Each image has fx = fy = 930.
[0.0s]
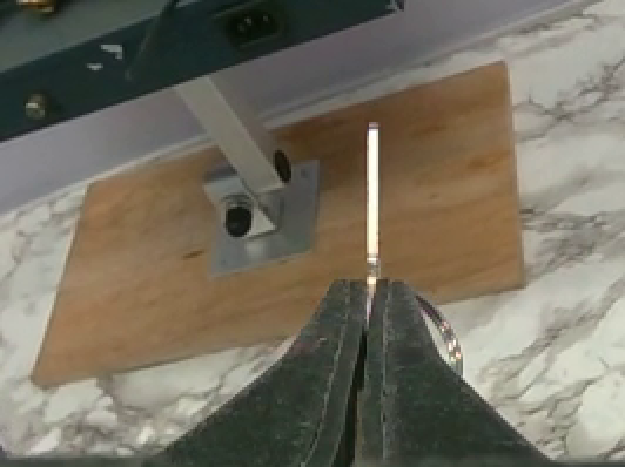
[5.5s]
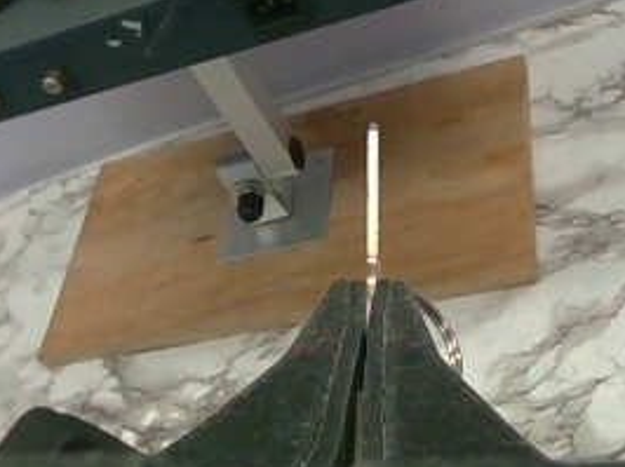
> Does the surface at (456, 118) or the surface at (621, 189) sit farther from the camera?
the surface at (456, 118)
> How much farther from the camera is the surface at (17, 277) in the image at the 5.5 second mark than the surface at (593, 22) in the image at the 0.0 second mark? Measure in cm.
16.6 centimeters
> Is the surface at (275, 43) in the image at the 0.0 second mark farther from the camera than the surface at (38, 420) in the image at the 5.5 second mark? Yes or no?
no
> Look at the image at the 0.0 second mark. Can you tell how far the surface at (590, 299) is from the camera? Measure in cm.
62.0 centimeters
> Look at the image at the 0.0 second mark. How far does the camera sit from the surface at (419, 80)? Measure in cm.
82.0 centimeters
